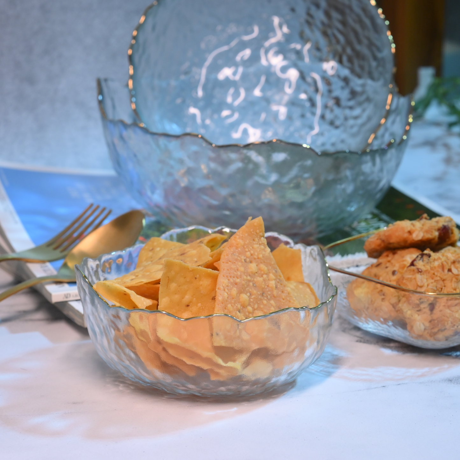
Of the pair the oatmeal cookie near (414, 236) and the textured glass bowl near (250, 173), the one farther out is the textured glass bowl.
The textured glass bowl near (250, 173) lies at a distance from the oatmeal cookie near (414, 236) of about fourteen centimetres.
